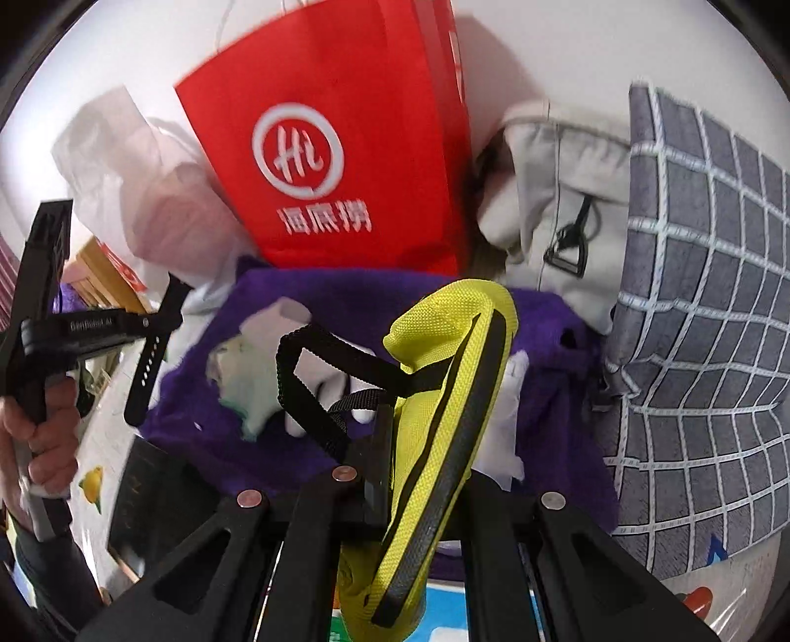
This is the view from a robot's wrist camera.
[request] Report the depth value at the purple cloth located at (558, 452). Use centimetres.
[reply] Maybe 15.5 centimeters.
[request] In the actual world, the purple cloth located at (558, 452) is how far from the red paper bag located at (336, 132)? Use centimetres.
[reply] ~25.4 centimeters
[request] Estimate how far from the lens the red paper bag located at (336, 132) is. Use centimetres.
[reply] Estimated at 17.6 centimeters.
